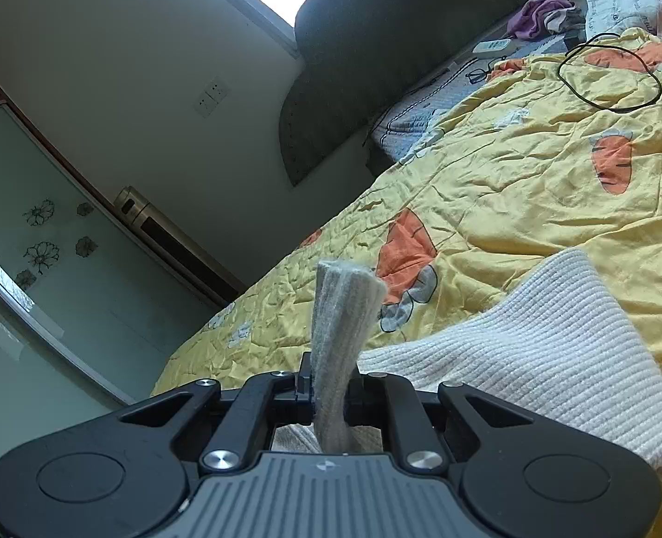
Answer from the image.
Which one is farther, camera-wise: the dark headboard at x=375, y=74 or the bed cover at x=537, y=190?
The dark headboard
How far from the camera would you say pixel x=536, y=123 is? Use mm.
344 mm
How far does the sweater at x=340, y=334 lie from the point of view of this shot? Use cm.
8.9 cm
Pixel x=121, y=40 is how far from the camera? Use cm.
107.4 cm
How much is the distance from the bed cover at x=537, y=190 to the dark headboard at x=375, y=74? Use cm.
112.9 cm
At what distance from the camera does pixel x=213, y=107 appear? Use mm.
1264 mm
